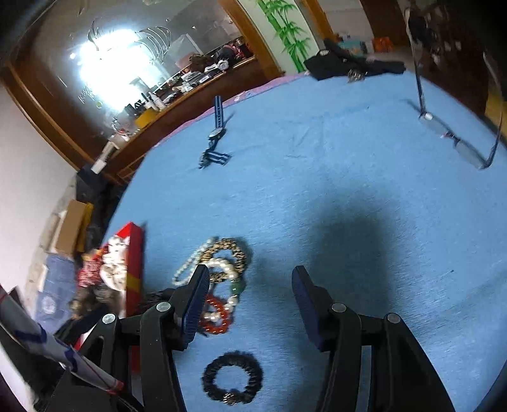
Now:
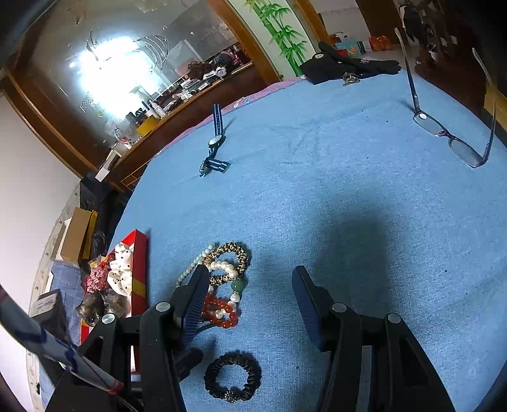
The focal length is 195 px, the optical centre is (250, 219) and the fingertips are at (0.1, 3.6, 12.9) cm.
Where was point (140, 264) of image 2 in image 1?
[135, 258]
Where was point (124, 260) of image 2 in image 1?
[118, 254]
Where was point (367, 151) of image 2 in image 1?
[373, 148]
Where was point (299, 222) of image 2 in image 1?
[304, 217]
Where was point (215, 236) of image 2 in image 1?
[214, 230]
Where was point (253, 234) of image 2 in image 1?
[255, 229]
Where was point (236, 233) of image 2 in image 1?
[236, 227]
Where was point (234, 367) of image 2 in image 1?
[234, 368]
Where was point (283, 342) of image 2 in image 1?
[287, 342]
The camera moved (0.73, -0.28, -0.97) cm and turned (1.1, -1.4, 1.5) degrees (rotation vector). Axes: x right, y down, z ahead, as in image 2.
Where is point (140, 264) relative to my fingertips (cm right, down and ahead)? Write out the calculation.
Match in image 1: (135, 258)
Lens distortion: too large to triangulate
Depth ~ 29.1 cm
Right of the camera ~ -18.9 cm
Down from the camera ~ 7.8 cm
From the fingertips = (right, down, depth) - fingertips = (-18.9, 7.8, 29.1) - (0.1, 3.6, 12.9) = (-19.0, 4.2, 16.2) cm
Would the fingertips close on that exact spot? no
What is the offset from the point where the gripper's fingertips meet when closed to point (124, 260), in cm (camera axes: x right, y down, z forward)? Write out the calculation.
Match in image 1: (118, 254)
Lens distortion: too large to triangulate
Depth ~ 27.3 cm
Right of the camera ~ -21.2 cm
Down from the camera ~ 7.1 cm
From the fingertips = (right, down, depth) - fingertips = (-21.2, 7.1, 27.3) - (0.1, 3.6, 12.9) = (-21.3, 3.5, 14.4) cm
Would the fingertips close on that exact spot? no
